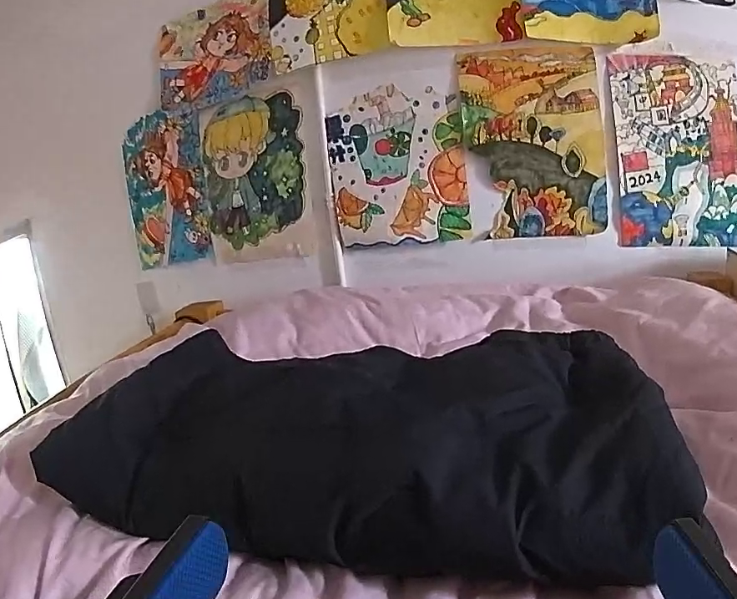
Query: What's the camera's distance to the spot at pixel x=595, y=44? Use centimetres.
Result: 78.4
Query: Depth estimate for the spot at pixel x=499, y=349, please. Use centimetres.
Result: 39.9
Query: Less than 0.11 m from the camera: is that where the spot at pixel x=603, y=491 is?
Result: no
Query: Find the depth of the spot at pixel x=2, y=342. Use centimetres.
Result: 156.7
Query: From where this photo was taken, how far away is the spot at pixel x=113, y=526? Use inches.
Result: 13.2
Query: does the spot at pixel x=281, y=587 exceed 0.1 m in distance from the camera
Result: yes
